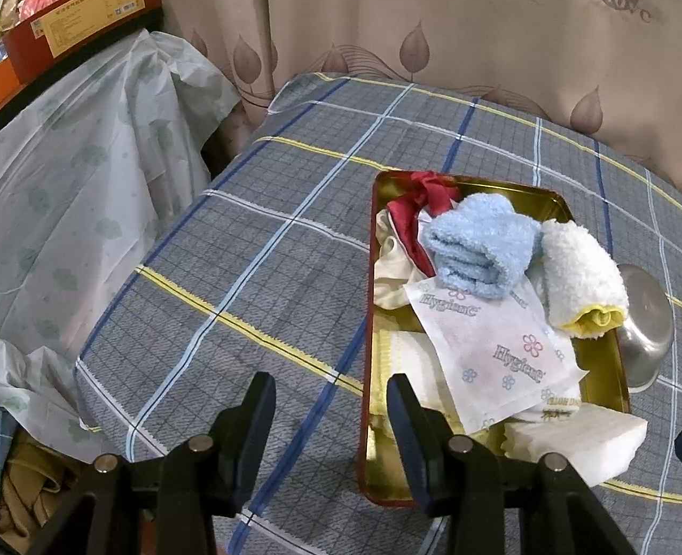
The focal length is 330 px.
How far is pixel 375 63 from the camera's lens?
0.472 meters

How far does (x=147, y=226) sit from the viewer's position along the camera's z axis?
60.0 centimetres

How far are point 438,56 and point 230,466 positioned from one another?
55.0 centimetres

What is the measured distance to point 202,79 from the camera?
591 mm

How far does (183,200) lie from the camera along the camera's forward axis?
28.68 inches

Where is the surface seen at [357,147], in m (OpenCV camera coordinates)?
(0.019, -0.149, 0.356)

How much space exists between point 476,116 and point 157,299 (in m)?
0.452

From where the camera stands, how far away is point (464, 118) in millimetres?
393

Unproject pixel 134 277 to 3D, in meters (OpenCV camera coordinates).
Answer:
(-0.191, -0.002, 0.262)

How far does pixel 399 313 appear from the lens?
0.229 meters

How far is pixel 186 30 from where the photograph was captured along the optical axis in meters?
0.511

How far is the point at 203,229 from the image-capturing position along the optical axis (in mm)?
290

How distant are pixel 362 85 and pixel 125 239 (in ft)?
1.797

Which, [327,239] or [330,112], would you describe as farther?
[330,112]

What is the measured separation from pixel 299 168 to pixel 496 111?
317 millimetres

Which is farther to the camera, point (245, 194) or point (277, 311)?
point (245, 194)

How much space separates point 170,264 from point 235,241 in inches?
2.54

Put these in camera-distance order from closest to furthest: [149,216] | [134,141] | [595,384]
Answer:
[595,384] < [134,141] < [149,216]

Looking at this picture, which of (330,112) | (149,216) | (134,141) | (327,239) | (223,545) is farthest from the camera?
(149,216)

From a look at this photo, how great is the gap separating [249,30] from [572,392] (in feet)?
1.896

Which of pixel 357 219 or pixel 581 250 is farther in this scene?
pixel 357 219

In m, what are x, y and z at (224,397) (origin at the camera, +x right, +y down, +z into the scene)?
(-0.079, 0.080, 0.200)

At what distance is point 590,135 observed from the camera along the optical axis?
366 millimetres
